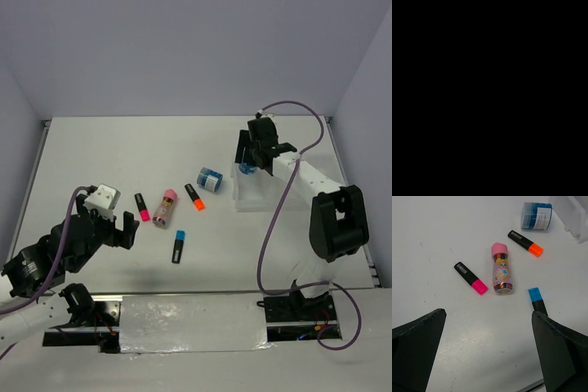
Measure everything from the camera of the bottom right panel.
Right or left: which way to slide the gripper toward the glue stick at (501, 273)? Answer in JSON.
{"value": "right"}
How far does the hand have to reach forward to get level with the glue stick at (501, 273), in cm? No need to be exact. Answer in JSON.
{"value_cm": 19}
